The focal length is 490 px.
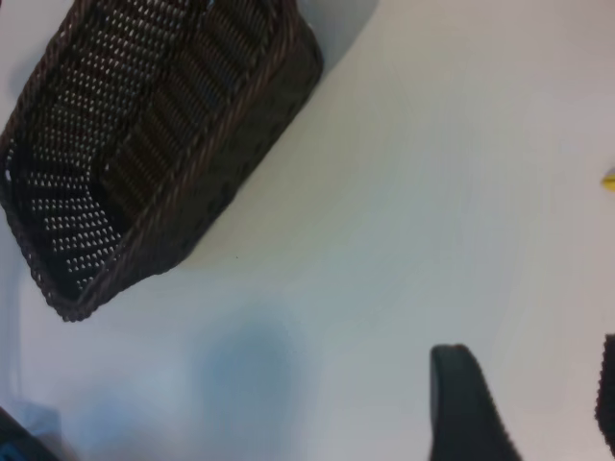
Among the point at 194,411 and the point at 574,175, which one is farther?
the point at 194,411

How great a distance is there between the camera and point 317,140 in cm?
39.8

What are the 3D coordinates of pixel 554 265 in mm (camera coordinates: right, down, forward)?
(144, 27, 293)

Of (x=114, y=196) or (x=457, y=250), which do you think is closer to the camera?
(x=457, y=250)

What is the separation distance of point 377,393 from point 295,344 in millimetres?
73

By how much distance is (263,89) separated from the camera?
0.32 metres

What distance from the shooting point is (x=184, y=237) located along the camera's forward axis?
1.312 ft

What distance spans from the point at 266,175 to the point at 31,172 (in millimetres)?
221

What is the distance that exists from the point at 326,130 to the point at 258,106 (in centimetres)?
8.0

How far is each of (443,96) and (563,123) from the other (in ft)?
0.26

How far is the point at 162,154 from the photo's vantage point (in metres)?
0.46

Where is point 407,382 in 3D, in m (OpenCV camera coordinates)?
(0.064, 0.108, 0.328)

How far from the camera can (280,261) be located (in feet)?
1.31

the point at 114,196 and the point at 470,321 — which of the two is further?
the point at 114,196

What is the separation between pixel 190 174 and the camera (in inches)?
13.24

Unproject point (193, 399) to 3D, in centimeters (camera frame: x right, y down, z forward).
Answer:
(-10.1, 15.5, 42.9)

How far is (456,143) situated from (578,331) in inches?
5.41

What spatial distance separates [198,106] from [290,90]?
0.12 m

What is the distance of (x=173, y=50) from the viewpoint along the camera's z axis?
44.7 centimetres

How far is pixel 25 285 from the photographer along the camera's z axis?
59.8 cm

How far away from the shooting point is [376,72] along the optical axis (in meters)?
0.38
